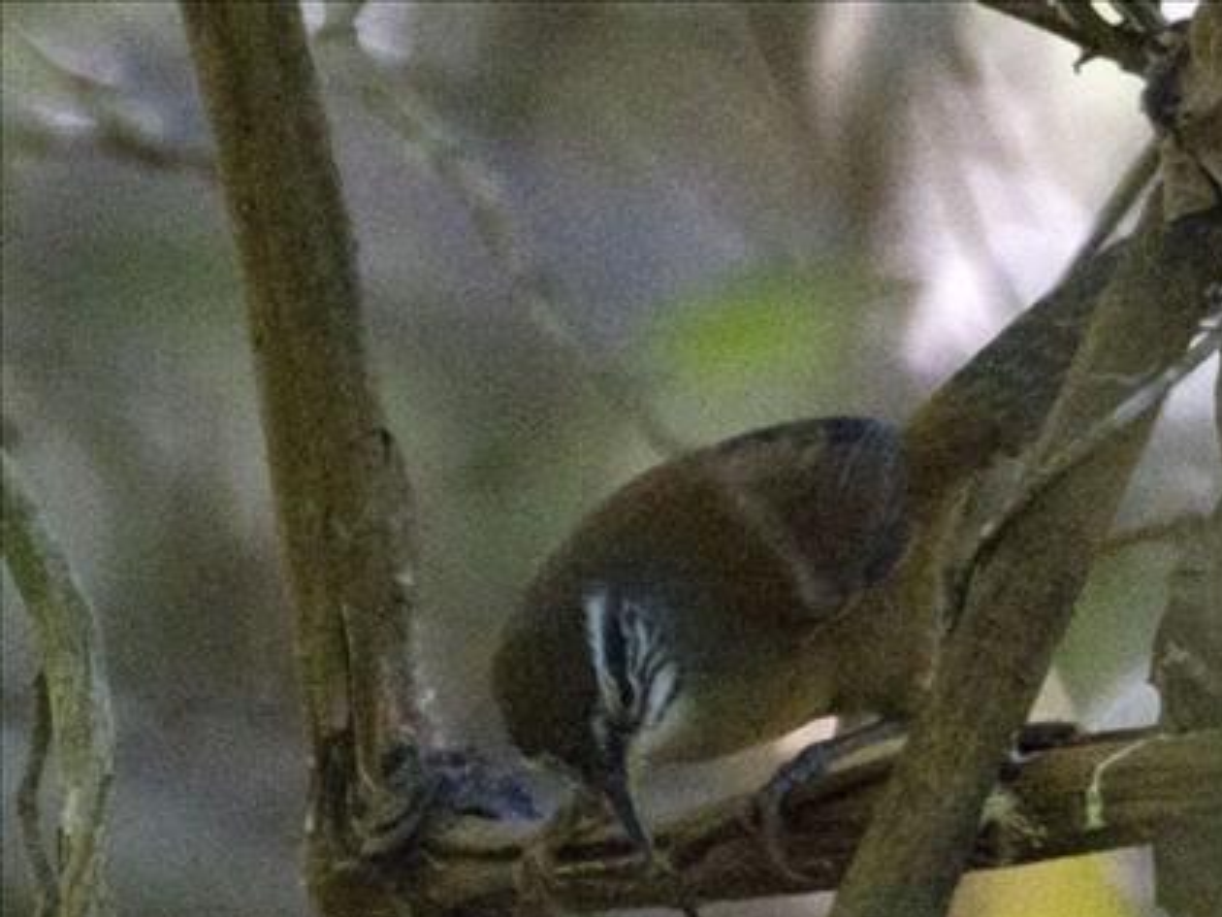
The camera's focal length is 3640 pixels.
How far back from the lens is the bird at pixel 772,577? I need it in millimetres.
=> 598
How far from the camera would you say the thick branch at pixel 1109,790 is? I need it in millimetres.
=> 458
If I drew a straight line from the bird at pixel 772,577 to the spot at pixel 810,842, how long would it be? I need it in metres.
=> 0.12
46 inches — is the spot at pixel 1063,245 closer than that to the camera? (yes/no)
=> yes
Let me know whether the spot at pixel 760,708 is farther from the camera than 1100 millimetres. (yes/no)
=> no
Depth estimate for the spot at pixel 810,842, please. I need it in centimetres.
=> 48
